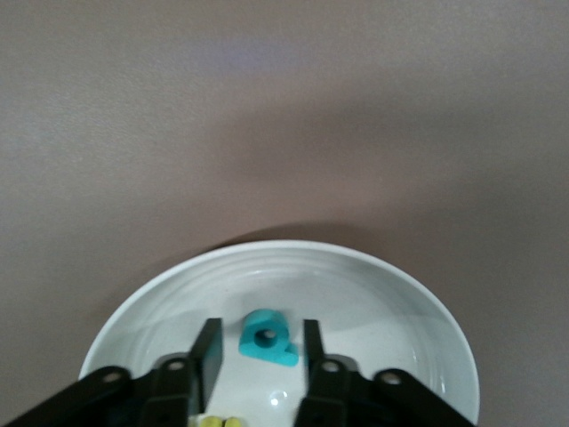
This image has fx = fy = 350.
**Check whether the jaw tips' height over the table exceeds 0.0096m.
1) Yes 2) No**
1

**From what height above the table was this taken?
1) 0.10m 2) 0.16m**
2

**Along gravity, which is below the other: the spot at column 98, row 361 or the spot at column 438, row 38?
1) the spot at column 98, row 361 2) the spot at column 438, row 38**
2

